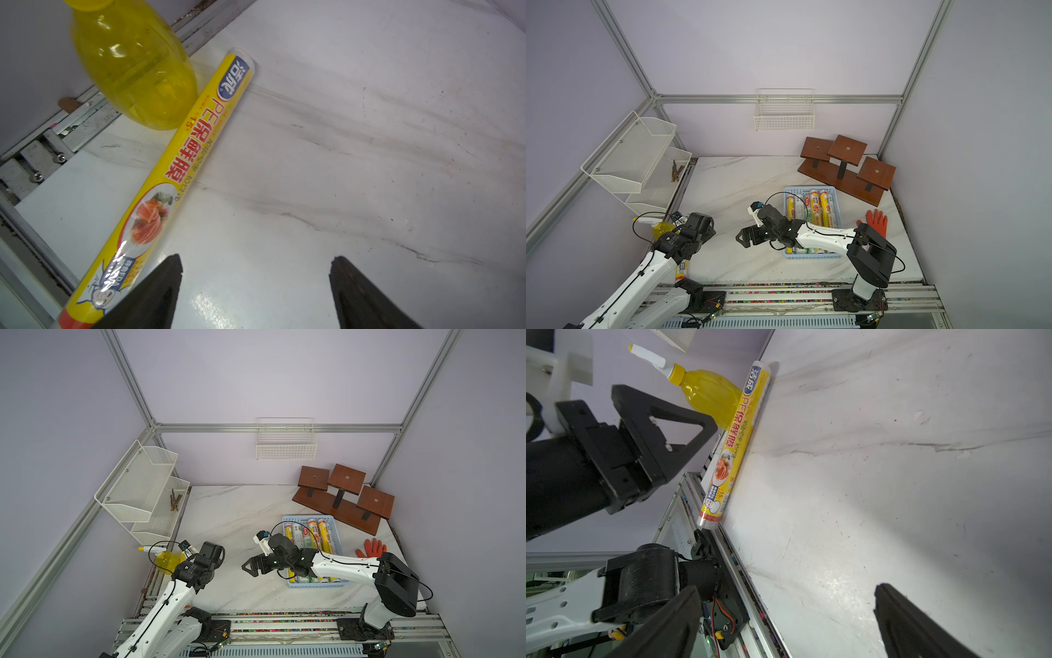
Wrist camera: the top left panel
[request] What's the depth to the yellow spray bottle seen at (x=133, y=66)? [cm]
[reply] 14.1 centimetres from the camera.
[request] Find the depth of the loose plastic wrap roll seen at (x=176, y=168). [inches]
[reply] That's 7.1 inches.
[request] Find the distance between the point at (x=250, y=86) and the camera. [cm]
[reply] Estimated at 24.6 centimetres.
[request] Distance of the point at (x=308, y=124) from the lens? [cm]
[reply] Somewhere near 24.4 centimetres.
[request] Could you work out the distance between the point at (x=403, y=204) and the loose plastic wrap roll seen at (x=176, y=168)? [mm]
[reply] roughly 278 millimetres
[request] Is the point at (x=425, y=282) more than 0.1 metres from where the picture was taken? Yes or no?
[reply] Yes.
